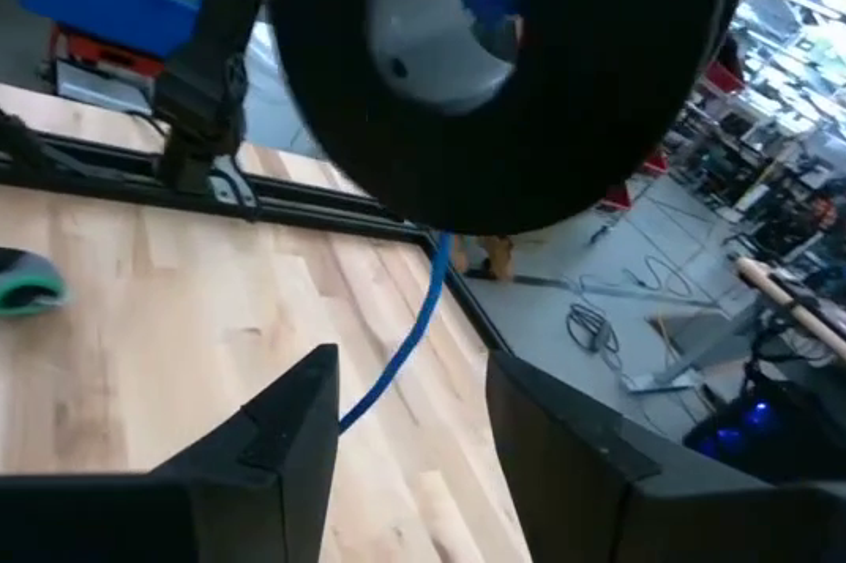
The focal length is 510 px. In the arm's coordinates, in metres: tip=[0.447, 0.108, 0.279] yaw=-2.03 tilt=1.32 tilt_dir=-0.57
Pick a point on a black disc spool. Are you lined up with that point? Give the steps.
Black disc spool: pixel (493, 90)
Where the gripper would land if lowered straight down: (417, 368)
Offset right in the picture ~ -0.015 m, ignoring height (the point only appears right of the landing spot because of the viewpoint)
Offset up in the picture ~ 0.001 m
Picture right, in the arm's axes = (cos(yaw), sin(yaw)) = (cos(-2.03), sin(-2.03)) = (-0.443, -0.896)
Picture up, in the arm's axes = (-sin(yaw), cos(yaw)) = (0.896, -0.443)
Move = offset right * picture right + offset up * picture up = -0.015 * (-0.443, -0.896) + 0.001 * (0.896, -0.443) = (0.008, 0.013) m
Goal = tip + move = (0.447, 0.108) + (0.008, 0.013) = (0.455, 0.121) m
Distance to move = sqrt(0.008**2 + 0.013**2) = 0.015 m
Lined up (within 0.02 m)? 0.015 < 0.02, so yes
